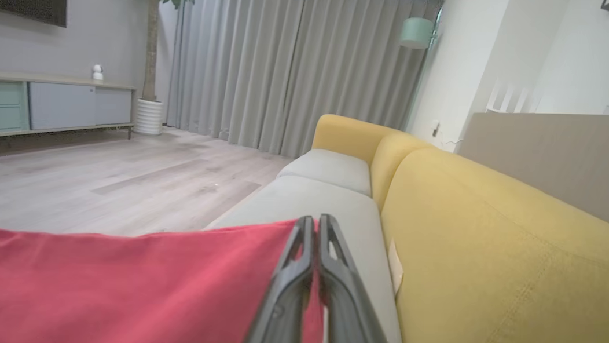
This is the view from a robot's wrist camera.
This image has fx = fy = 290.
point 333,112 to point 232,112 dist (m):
1.33
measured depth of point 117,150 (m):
2.49
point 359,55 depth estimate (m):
3.50
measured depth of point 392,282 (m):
0.81
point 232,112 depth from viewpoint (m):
3.88
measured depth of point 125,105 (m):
2.77
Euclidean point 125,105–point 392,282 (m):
2.92
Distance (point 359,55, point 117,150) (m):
2.74
